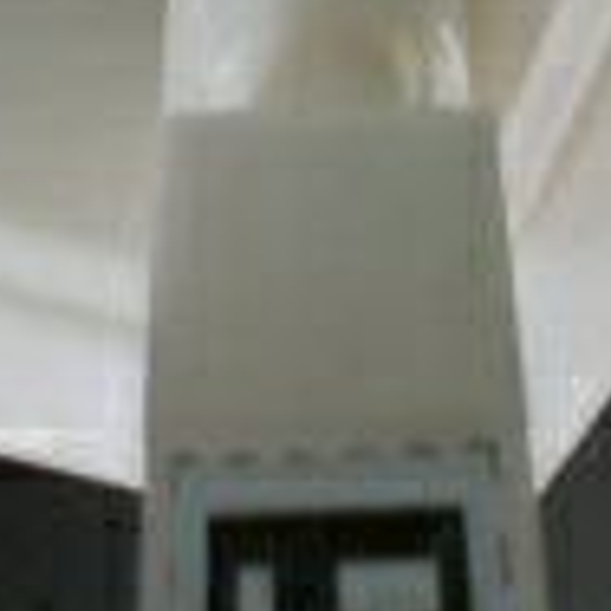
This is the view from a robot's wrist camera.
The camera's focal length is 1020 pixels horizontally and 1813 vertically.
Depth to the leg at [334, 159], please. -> 3.1 inches
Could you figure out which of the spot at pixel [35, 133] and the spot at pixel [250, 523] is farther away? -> the spot at pixel [35, 133]
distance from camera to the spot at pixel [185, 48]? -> 4.2 inches
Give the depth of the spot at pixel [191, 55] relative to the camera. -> 4.2 inches
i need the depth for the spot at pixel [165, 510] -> 2.8 inches
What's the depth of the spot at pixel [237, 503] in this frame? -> 2.8 inches
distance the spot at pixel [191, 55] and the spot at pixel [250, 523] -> 1.7 inches
